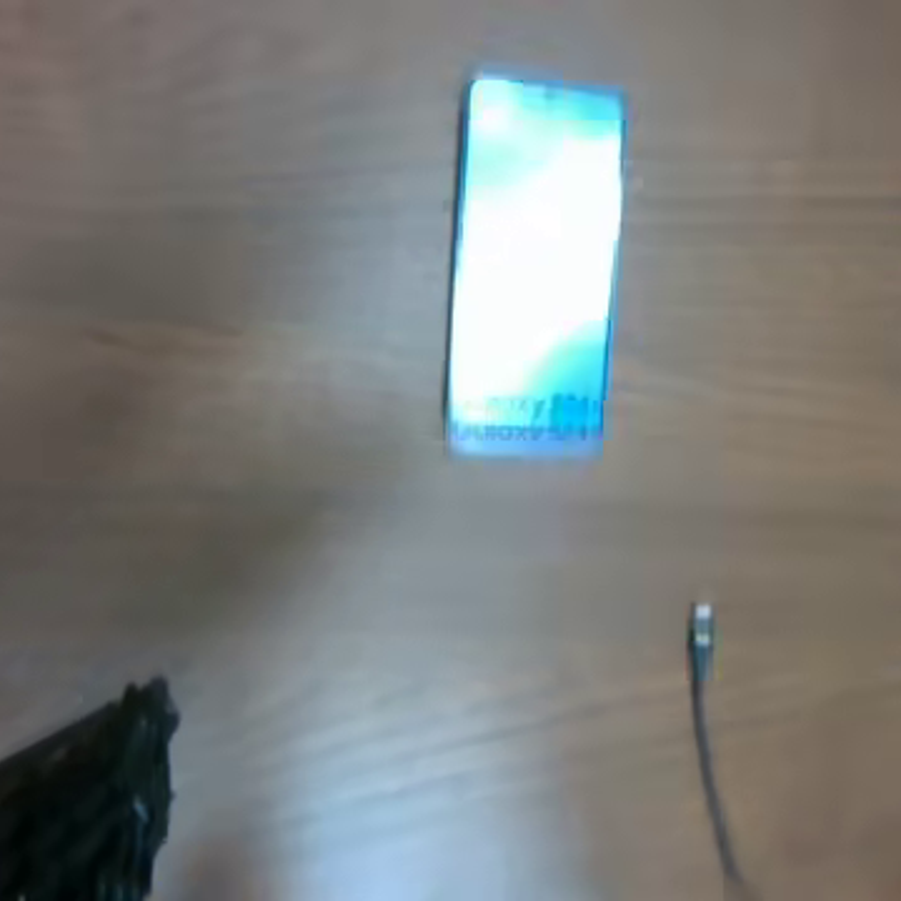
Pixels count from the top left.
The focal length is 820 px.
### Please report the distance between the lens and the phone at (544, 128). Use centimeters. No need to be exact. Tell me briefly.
Its depth is about 37 cm.

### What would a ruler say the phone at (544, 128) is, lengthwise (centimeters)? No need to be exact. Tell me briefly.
It measures roughly 17 cm.

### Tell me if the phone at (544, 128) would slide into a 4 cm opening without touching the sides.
no

